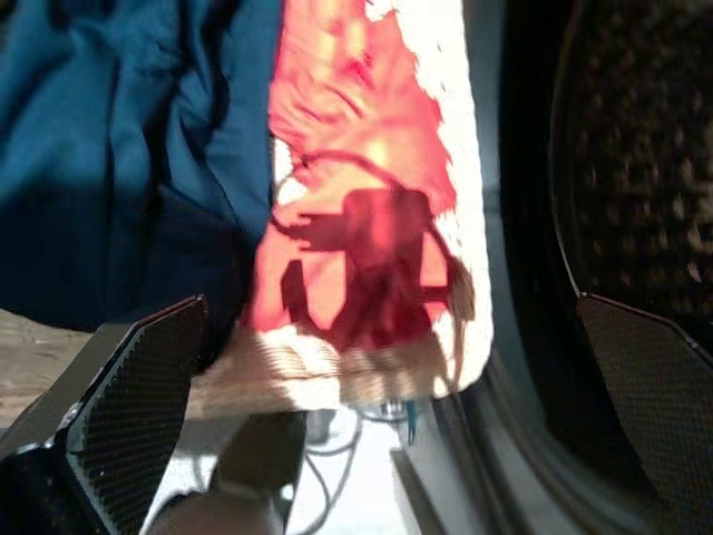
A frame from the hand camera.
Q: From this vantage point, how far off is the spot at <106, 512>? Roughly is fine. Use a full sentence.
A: By my estimate, the spot at <106, 512> is 7 centimetres from the camera.
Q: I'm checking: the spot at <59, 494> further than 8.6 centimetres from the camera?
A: no
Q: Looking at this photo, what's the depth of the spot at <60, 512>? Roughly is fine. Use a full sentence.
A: The spot at <60, 512> appears at a camera distance of 6 centimetres.
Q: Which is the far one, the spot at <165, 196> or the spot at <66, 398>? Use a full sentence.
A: Between the spot at <165, 196> and the spot at <66, 398>, the object deeper in the scene is the spot at <165, 196>.
